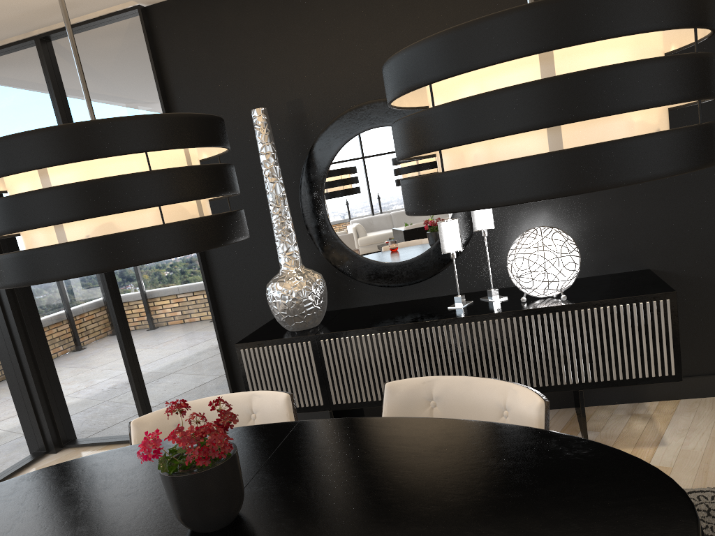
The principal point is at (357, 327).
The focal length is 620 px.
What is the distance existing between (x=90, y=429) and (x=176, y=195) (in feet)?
12.8

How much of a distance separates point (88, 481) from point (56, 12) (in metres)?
2.92

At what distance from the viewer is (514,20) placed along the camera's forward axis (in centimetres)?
83

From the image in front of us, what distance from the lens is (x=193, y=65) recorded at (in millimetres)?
3674

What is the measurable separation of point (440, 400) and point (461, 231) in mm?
1663

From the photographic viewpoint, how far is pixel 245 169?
3.76 metres

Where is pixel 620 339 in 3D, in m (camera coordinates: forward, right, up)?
(2.92, 1.24, -0.06)

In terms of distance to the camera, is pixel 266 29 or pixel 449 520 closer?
pixel 449 520

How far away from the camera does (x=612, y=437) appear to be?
318cm

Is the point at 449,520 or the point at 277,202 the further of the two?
the point at 277,202

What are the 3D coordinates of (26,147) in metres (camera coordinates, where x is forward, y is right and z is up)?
(1.06, -0.57, 0.31)

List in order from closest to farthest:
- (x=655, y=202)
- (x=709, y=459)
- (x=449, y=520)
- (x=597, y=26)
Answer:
(x=597, y=26), (x=449, y=520), (x=709, y=459), (x=655, y=202)

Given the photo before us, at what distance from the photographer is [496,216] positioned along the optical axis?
11.4ft

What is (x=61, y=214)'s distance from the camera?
1084 millimetres

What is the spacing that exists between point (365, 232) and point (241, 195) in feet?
2.67

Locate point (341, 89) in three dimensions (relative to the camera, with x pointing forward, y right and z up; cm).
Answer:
(351, -9, 135)

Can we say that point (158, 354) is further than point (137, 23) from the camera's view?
Yes

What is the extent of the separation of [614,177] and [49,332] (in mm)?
4383

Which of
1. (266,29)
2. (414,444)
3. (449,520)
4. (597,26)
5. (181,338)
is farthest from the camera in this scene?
(181,338)

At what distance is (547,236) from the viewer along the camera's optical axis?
296 centimetres

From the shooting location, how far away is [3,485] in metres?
1.98

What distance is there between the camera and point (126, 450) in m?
2.08

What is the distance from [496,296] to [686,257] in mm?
1035
